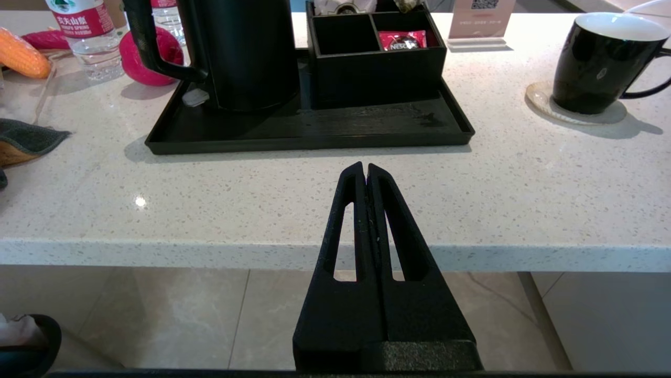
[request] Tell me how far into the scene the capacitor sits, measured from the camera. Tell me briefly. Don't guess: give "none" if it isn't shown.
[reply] none
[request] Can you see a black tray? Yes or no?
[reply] Yes.
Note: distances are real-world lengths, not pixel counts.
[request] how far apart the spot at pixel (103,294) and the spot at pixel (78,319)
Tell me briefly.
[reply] I'd say 9.9 cm.
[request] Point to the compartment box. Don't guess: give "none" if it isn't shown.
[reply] (375,58)
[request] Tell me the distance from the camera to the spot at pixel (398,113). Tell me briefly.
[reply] Maybe 42.7 cm.
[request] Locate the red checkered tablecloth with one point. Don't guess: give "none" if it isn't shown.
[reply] none
